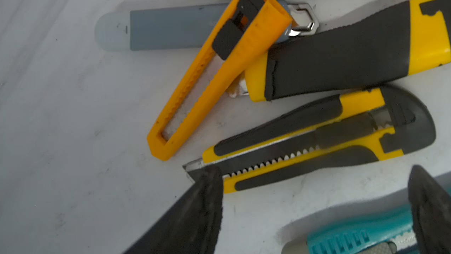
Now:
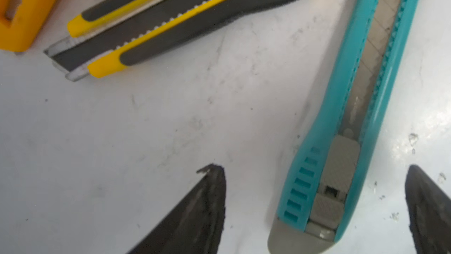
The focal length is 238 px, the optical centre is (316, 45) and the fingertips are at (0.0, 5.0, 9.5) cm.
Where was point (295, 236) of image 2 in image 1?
out of view
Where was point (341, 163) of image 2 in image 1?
out of view
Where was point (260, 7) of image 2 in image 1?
[340, 165]
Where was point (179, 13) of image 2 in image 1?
[280, 158]
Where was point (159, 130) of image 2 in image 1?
[251, 238]
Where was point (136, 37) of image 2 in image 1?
[246, 169]
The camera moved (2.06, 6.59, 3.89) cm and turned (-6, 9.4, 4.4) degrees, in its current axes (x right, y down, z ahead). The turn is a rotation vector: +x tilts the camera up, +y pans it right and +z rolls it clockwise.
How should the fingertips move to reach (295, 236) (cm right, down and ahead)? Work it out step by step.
In image 1: out of view, so can't triangulate
Estimated depth: about 10.6 cm
Right of the camera: about -1.0 cm
Down from the camera: about 8.0 cm
Offset = (right, down, depth) - fingertips = (-1.0, 8.0, 10.6) - (0.0, 5.0, 9.5) = (-1.0, 3.0, 1.1) cm
If I closed now, would that point be between the fingertips? no
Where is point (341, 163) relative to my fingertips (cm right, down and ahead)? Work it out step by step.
In image 1: out of view, so can't triangulate
Estimated depth: about 10.6 cm
Right of the camera: about 1.1 cm
Down from the camera: about 4.9 cm
Offset = (right, down, depth) - fingertips = (1.1, 4.9, 10.6) - (0.0, 5.0, 9.5) = (1.1, -0.1, 1.1) cm
If I closed now, would that point be between the fingertips? maybe
